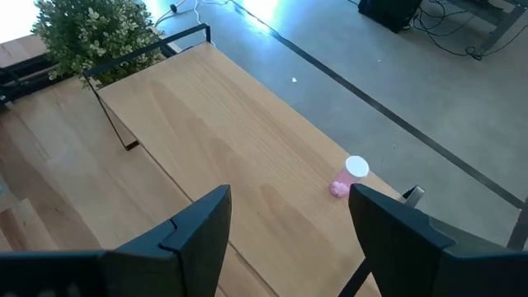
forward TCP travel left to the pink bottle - 160 mm
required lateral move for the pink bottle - right
